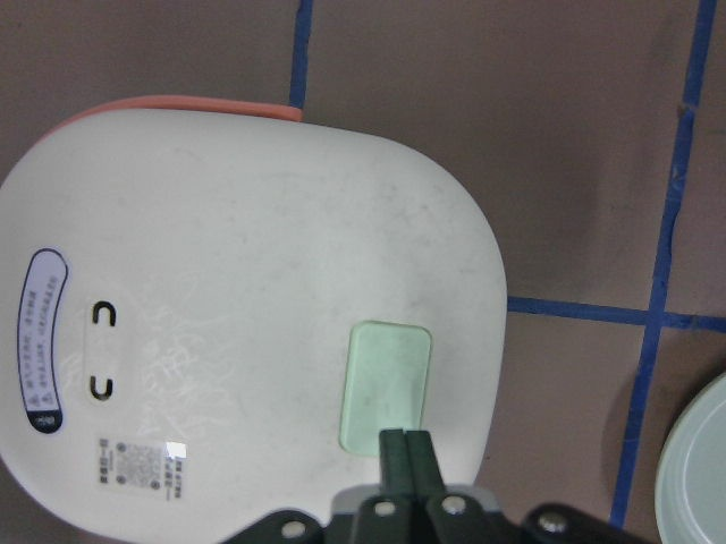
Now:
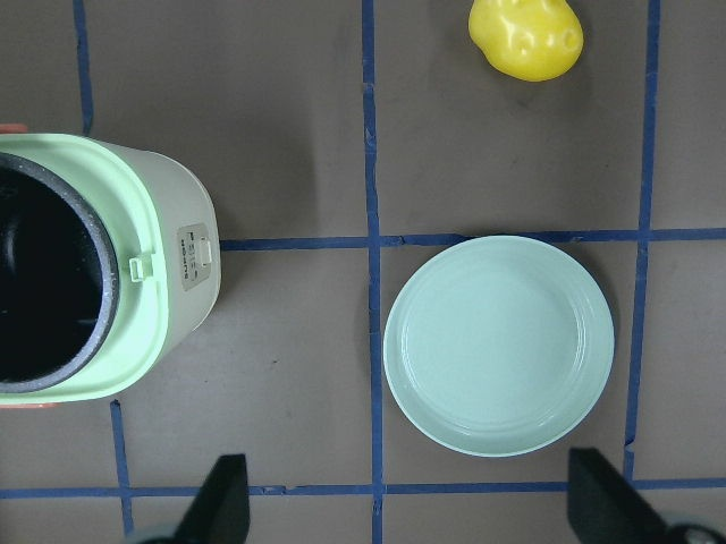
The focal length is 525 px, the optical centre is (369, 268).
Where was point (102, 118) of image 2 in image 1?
[316, 110]
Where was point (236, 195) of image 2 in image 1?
hidden
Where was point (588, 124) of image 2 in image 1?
out of view
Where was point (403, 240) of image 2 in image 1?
[695, 322]
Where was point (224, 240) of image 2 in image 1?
hidden
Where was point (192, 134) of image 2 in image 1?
[432, 145]
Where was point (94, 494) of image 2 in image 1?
out of view
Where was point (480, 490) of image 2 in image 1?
out of view
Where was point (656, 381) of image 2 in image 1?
out of view
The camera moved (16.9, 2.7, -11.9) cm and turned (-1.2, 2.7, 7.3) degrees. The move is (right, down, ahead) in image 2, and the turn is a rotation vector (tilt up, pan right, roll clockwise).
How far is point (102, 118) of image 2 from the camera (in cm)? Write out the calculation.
Same point in image 1: (316, 110)
Lens distortion: small
Without the rotation = (316, 110) rotated by (1.2, -2.7, -7.3) degrees = (270, 107)
Parallax in x = 270 - 102 = 168 px
Pixels from centre = 270 - 369 = -99 px
Depth = (focal length × move right - pixels from centre × move ahead) / parallax = (525 × 16.9 - (-99) × (-11.9)) / 168 = (8872.5 - 1178.1) / 168 = 7694.4 / 168 = 45.8 cm
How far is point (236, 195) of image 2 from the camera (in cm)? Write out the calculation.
Same point in image 1: hidden, so can't triangulate
Depth ≈ 46.7 cm
